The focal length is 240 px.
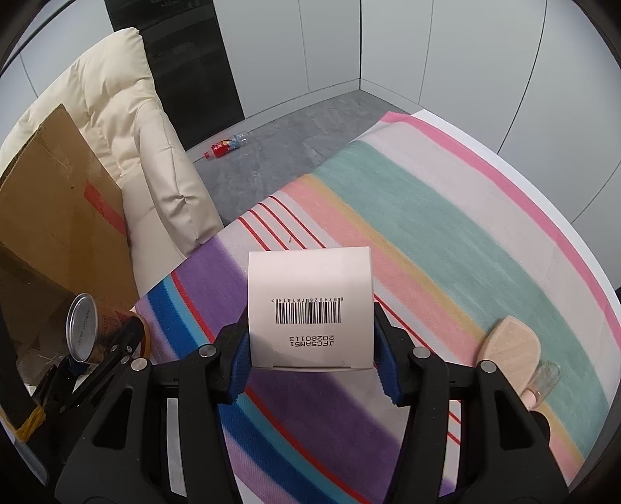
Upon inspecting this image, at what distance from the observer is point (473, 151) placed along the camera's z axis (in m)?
0.250

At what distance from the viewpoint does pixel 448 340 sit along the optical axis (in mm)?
149

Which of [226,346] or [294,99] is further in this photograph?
[294,99]

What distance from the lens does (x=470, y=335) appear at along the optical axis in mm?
148

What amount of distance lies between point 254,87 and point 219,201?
1.832ft

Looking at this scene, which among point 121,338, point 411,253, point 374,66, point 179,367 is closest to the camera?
point 179,367

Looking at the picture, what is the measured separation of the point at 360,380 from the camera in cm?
14.4

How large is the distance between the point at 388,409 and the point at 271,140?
3.549 ft

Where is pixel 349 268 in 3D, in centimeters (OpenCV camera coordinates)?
(1.5, 0.9, 9.1)

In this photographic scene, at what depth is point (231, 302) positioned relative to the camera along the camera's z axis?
177 millimetres

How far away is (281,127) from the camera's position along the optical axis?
105.7 centimetres

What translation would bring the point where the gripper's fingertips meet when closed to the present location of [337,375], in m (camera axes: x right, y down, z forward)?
(0.017, 0.054, 0.018)

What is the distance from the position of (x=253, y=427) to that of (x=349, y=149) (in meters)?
0.280

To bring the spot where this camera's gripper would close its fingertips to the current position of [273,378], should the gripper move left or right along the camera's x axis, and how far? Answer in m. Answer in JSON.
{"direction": "left", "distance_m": 0.028}

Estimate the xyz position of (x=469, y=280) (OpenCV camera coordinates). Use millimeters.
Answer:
(134, 31, 170)

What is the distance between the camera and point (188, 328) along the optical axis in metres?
0.168

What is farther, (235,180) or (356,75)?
(356,75)

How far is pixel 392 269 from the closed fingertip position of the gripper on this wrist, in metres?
0.084

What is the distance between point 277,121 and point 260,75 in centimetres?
26.9

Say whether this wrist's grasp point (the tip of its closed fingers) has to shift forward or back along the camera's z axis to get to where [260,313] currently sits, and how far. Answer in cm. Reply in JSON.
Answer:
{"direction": "back", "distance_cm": 3.8}

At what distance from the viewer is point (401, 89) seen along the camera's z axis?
0.999 meters

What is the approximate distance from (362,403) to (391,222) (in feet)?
0.491

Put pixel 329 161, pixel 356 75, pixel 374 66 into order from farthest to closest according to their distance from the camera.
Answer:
pixel 356 75
pixel 374 66
pixel 329 161

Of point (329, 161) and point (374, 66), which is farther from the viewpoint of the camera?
point (374, 66)

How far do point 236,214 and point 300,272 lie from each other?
0.779 meters

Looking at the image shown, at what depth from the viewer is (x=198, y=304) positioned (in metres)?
0.177

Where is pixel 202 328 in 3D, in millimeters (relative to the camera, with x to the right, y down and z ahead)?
(-87, 67, 167)
